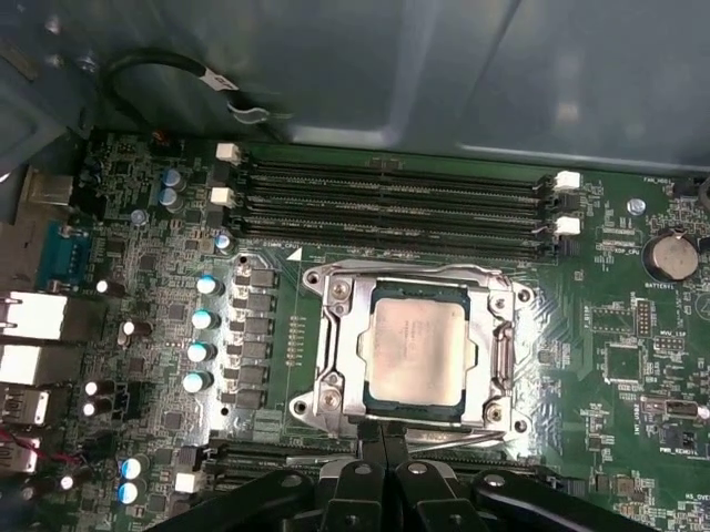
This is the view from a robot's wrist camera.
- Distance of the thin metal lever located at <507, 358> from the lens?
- approx. 0.186 m
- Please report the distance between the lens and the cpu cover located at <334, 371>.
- approx. 0.187 m
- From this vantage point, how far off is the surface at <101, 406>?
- approx. 0.178 m
